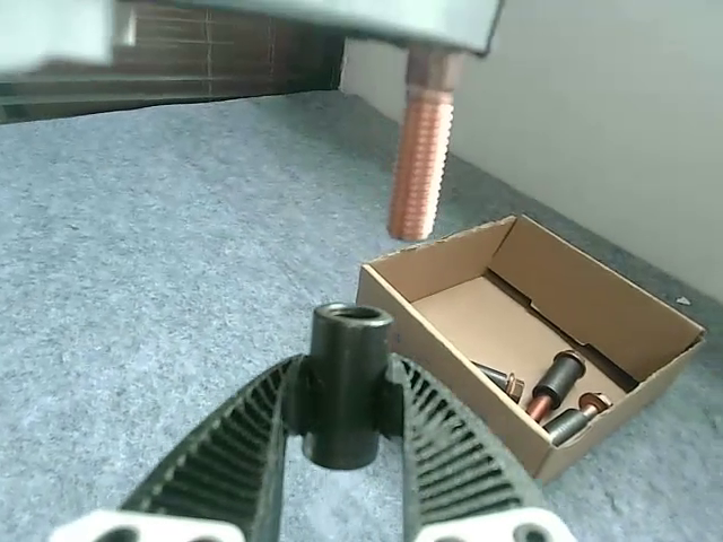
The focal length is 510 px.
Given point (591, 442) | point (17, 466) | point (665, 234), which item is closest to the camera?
point (17, 466)

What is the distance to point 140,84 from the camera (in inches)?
24.33

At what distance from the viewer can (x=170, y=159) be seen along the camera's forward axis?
50.6cm

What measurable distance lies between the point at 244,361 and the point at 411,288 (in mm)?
125

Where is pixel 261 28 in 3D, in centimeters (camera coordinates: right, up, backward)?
(-14.7, 31.6, -66.6)

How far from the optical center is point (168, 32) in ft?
1.986

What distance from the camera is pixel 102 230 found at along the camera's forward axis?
0.395 metres

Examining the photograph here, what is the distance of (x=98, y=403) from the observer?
0.270 metres

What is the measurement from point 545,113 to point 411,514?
499 millimetres

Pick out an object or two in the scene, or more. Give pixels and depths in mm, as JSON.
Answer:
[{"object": "box", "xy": [452, 267], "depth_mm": 378}, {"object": "sleeve", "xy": [345, 385], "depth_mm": 111}]

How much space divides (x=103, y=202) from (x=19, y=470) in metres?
0.252

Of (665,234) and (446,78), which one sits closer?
(446,78)

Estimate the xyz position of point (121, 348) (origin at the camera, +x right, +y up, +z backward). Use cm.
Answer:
(-15.0, -4.6, -30.3)

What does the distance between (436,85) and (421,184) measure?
0.018 m

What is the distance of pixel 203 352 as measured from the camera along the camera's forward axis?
308 millimetres

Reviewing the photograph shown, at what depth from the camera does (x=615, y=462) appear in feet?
0.932

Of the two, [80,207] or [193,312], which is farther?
[80,207]

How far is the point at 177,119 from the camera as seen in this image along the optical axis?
0.589 metres
